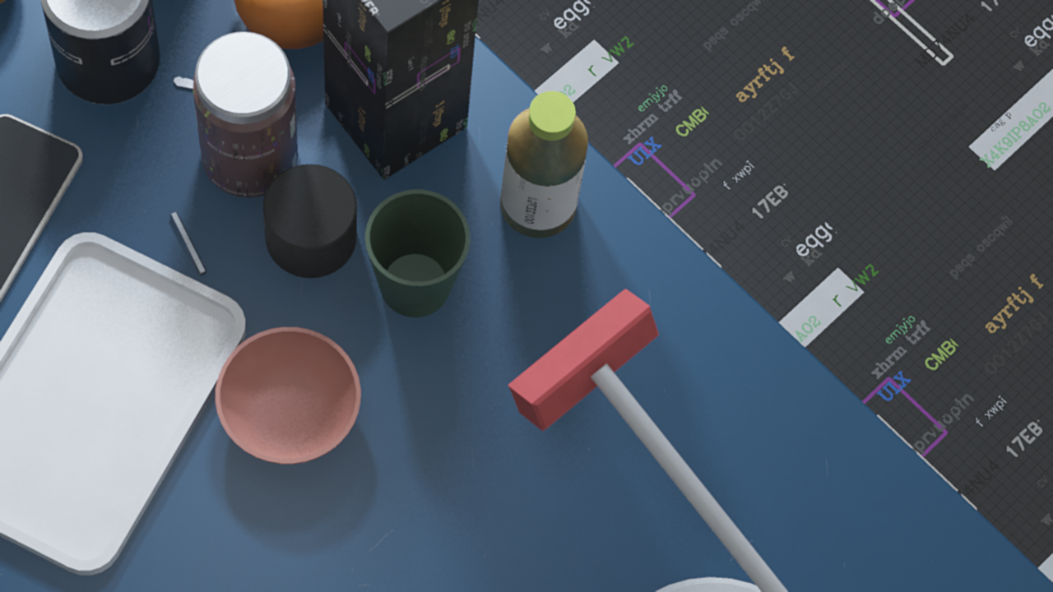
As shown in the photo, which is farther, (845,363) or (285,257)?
(845,363)

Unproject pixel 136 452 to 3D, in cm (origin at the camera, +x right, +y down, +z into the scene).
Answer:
(-26.2, 10.5, 183.2)

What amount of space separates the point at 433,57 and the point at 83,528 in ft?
1.276

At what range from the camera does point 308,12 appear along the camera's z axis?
6.216 ft

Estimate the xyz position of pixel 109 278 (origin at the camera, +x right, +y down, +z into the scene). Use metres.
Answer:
(-0.287, -0.012, 1.877)

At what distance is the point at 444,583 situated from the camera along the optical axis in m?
1.813

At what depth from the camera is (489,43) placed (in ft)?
9.689

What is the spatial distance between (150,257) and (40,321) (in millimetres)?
87

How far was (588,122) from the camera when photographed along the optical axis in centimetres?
292.5

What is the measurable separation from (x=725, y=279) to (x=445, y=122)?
0.737ft

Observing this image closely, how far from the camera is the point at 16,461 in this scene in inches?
71.82

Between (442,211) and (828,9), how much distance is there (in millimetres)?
1246

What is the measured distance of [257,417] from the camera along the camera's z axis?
1845 millimetres

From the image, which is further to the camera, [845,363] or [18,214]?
[845,363]

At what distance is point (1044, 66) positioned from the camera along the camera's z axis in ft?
9.786

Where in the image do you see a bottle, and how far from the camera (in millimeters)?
(544,167), 1809 millimeters

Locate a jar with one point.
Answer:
(245,113)

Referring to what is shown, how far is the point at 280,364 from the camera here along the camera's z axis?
185.6 cm
